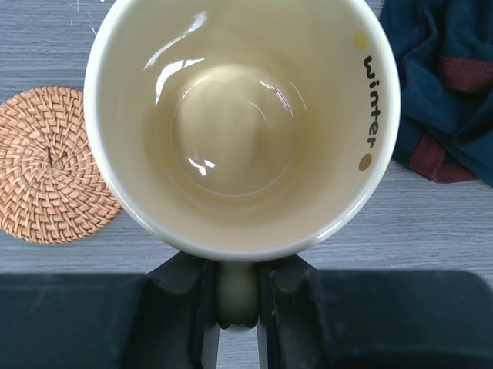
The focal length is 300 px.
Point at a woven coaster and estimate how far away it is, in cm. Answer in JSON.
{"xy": [50, 165], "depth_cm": 19.0}
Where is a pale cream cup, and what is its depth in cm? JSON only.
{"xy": [239, 115], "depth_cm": 13.3}
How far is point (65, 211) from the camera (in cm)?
19.0
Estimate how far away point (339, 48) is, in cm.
9.1
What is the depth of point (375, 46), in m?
0.080
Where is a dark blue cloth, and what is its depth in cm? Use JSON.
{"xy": [447, 84], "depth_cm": 18.0}
